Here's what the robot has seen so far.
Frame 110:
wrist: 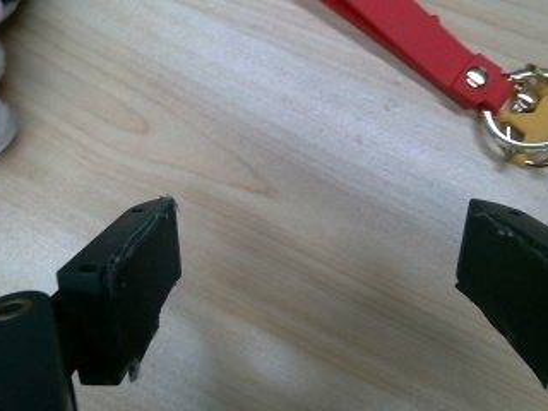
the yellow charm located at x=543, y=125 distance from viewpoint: 121 millimeters
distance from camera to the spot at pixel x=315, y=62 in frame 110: 134 millimeters
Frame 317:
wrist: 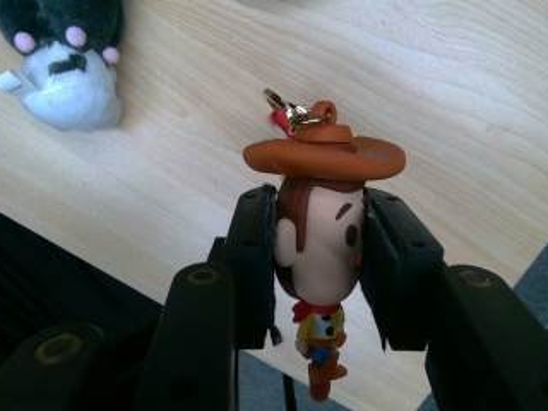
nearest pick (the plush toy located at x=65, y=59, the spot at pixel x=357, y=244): the spot at pixel x=357, y=244
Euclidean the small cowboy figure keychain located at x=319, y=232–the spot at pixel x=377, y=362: 250 millimeters
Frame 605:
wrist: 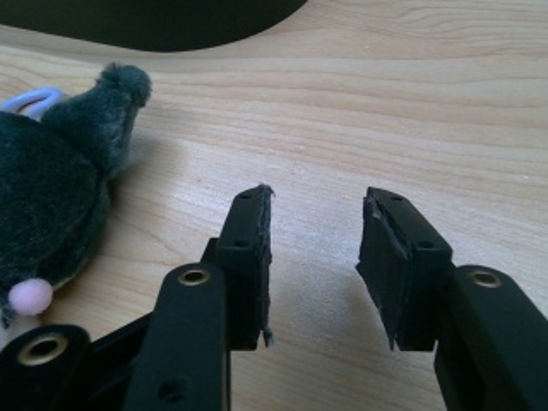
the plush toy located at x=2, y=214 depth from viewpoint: 98 millimeters
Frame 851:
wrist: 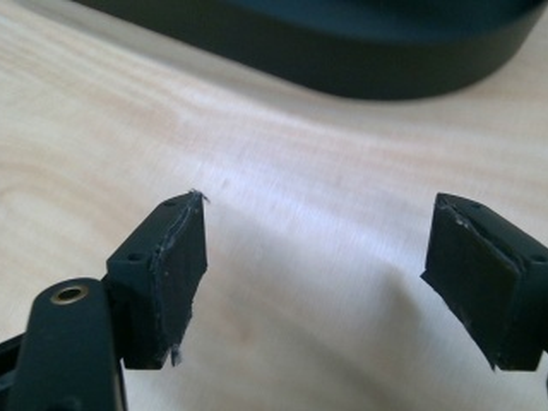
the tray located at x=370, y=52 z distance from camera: 127 millimeters
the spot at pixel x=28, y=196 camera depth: 137 millimeters
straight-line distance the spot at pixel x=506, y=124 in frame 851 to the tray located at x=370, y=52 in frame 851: 62 millimeters
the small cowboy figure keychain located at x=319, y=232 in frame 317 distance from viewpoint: 91 millimeters
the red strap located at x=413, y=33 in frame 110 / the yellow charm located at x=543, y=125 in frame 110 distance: 54 millimeters
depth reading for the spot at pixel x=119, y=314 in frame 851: 68 millimeters
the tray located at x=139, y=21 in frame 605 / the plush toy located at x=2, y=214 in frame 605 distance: 115 millimeters
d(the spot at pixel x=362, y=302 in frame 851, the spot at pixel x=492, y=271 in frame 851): 48 millimeters
